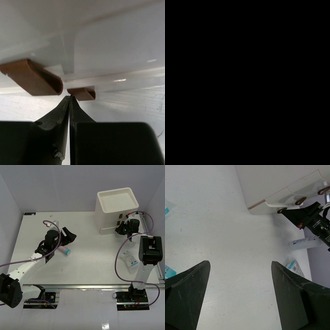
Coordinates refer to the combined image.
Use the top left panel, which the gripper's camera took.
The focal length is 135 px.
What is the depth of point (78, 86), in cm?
14.5
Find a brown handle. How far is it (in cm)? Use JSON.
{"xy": [82, 93], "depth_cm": 14.7}
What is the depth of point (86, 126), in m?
0.034
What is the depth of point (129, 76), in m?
0.161
